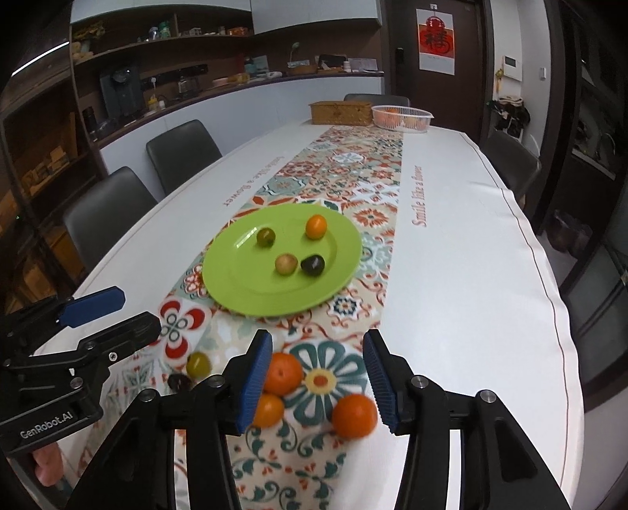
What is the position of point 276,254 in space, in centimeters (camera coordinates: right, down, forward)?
(-5.2, 0.0, 33.5)

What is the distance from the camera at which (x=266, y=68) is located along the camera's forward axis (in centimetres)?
180.5

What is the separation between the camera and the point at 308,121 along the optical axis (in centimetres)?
104.3

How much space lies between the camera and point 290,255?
298 millimetres

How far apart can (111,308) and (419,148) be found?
2.622ft

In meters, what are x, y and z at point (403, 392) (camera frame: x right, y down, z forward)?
(0.031, 0.048, 0.071)

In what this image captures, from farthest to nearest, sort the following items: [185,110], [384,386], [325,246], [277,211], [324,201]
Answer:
[185,110] → [324,201] → [277,211] → [325,246] → [384,386]

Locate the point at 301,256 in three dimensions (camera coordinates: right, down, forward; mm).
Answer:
(-17, 2, 327)

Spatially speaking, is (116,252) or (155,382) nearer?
(155,382)

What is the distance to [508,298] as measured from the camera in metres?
0.24

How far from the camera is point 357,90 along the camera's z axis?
1564mm

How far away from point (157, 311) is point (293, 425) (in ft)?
0.79

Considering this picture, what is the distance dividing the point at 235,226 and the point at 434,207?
0.35 m

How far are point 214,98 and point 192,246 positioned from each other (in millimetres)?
1281

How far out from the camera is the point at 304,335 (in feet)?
0.81

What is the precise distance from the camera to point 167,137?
91.3 centimetres

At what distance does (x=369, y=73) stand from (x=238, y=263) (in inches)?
75.60

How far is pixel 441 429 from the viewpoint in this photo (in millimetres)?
50

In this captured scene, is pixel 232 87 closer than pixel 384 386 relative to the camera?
No

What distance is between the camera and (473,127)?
5.599 ft

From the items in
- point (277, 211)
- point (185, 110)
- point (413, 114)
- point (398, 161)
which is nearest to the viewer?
point (277, 211)

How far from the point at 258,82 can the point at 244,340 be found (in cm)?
197.2

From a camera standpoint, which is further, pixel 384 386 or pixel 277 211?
pixel 277 211
